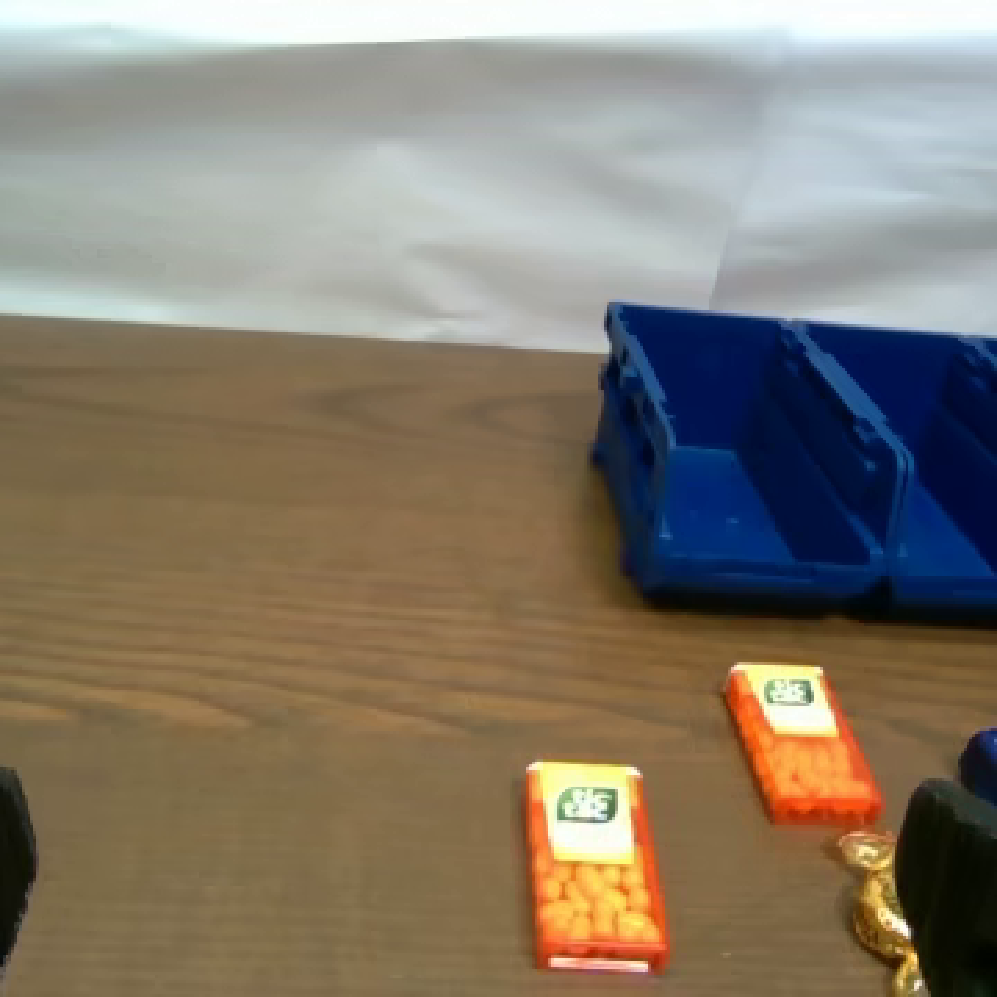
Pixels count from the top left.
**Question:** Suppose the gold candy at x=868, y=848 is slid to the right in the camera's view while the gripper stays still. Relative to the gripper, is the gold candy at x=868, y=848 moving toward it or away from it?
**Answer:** away from it

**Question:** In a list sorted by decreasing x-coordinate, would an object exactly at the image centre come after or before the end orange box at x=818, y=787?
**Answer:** after

